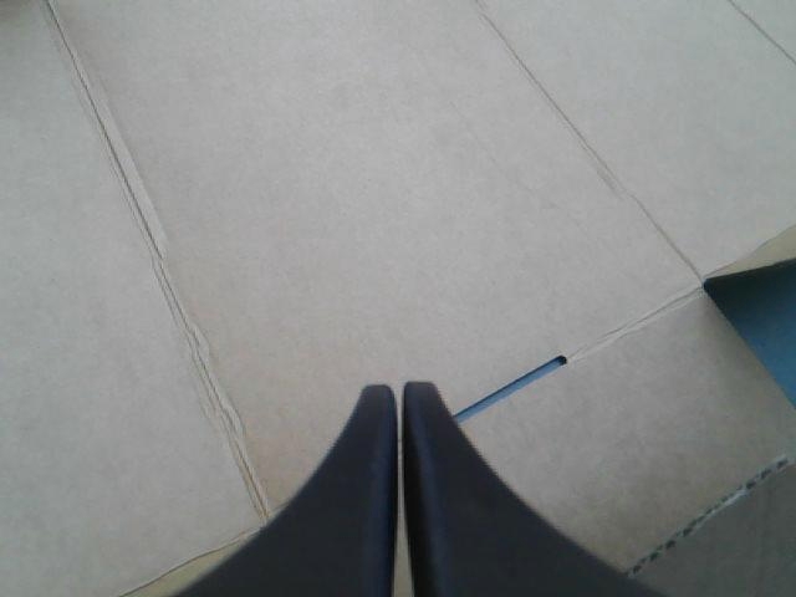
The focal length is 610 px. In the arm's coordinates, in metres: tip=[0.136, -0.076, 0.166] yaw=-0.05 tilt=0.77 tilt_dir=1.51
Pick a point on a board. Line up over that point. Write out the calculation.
Board: at (373, 187)
Where the gripper would land: (400, 475)
Offset right in the image ≈ -0.007 m
Offset up in the image ≈ 0.116 m
Image right, in the arm's axes = (cos(yaw), sin(yaw)) = (cos(-0.05), sin(-0.05)) = (0.999, -0.050)
Image up, in the arm's axes = (-sin(yaw), cos(yaw)) = (0.050, 0.999)
Move = offset right × image right + offset up × image up = -0.007 × (0.999, -0.050) + 0.116 × (0.050, 0.999) = (-0.001, 0.116) m
Goal = tip + move = (0.136, -0.076) + (-0.001, 0.116) = (0.135, 0.040) m
Length of the move = √((-0.001)² + 0.116²) = 0.116 m
Lined up to begin with (within 0.02 m)? 0.116 ≥ 0.02, so no
